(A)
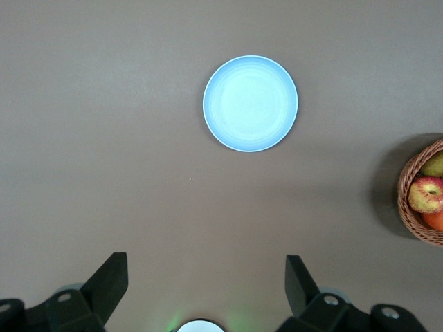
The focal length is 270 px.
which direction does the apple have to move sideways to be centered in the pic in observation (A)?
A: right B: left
B
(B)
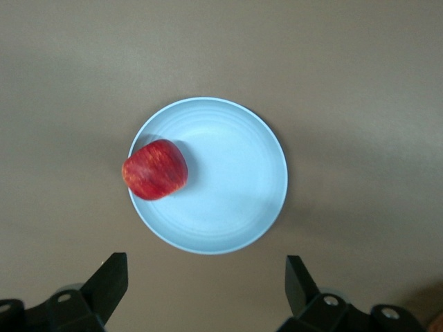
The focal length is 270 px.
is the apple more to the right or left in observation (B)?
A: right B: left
B
